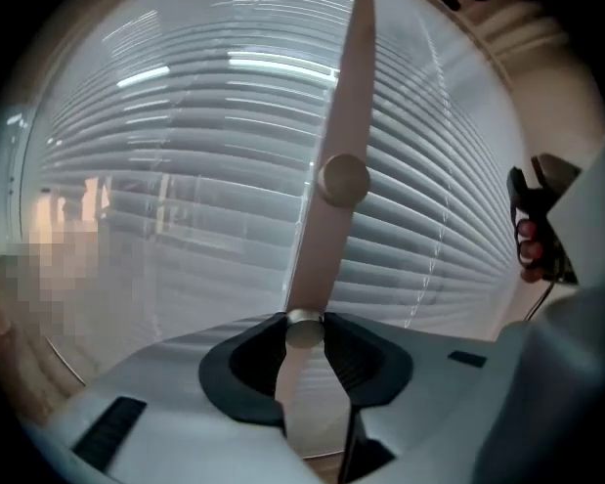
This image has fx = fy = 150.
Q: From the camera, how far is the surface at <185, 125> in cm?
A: 9.1
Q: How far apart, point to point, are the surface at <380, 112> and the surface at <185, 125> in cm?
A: 20.0
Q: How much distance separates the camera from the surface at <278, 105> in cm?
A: 10.3
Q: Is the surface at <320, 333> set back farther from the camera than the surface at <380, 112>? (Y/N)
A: N.
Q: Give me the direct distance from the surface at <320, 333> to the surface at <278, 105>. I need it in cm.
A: 19.4
